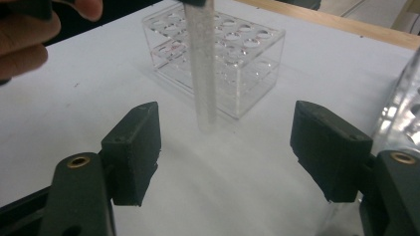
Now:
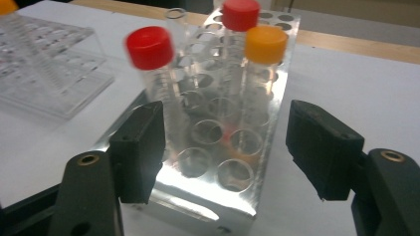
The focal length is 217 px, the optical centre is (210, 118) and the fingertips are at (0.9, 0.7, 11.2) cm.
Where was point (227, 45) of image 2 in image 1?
out of view
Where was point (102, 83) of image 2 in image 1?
[267, 87]
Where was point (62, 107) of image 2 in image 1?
[235, 107]
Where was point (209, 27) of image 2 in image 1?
out of view
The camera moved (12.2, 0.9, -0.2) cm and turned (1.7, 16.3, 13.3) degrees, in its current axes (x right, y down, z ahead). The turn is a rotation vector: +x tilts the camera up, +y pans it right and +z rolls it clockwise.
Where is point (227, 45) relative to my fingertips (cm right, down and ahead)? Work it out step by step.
Same point in image 1: out of view, so can't triangulate
Estimated depth ≈ 13.0 cm
Right of the camera = (x - centre x) × depth / focal length = (227 - 210) × 13.0 / 217 = 1.0 cm
Down from the camera = (y - centre y) × depth / focal length = (45 - 118) × 13.0 / 217 = -4.4 cm
From the fingertips = (right, down, depth) - fingertips = (1.0, -4.4, 13.0) - (0.9, 0.7, 11.2) = (0.1, -5.1, 1.8) cm
Between the fingers? no
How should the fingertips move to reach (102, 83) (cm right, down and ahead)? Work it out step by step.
Same point in image 1: (267, 87)
Lens distortion: small
Without the rotation = (267, 87) rotated by (-1.7, -16.3, -13.3) degrees = (197, 89)
Disparity in x = 197 - 102 = 95 px
Pixels from centre = 197 - 210 = -13 px
Depth = (focal length × move right - pixels from centre × move ahead) / disparity = (217 × 12.2 - (-13) × (-0.2)) / 95 = (2647.4 - 2.6) / 95 = 2644.8 / 95 = 27.8 cm
Right of the camera ≈ -14.0 cm
Down from the camera ≈ -4.5 cm
From the fingertips = (right, down, depth) - fingertips = (-14.0, -4.5, 27.8) - (0.9, 0.7, 11.2) = (-14.9, -5.2, 16.6) cm
Between the fingers? no
